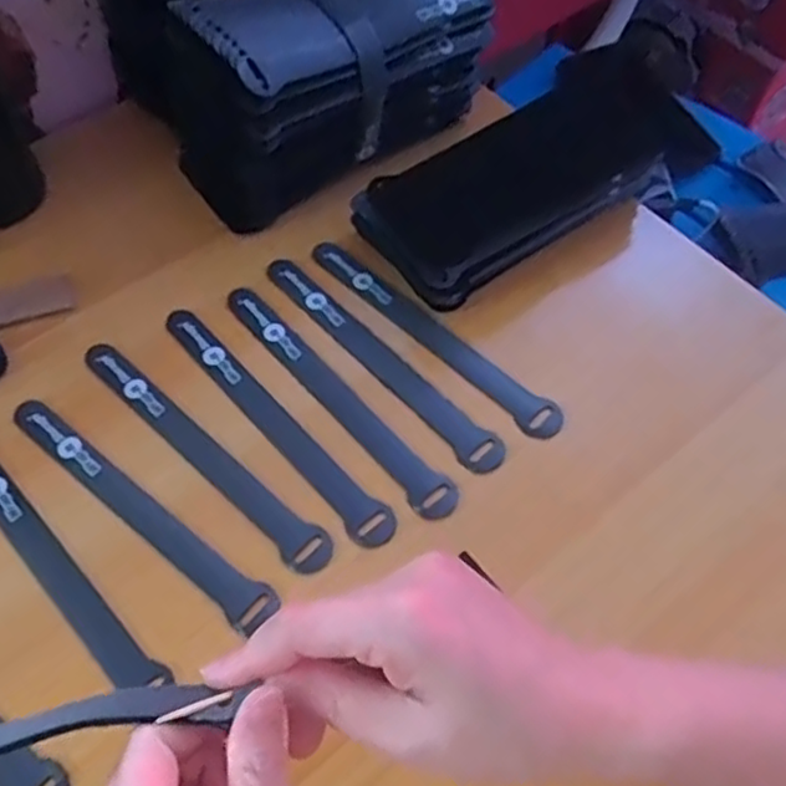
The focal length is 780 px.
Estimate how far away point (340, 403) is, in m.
0.46
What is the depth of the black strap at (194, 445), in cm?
44.5
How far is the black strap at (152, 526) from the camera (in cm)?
42.7
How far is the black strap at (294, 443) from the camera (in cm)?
45.5
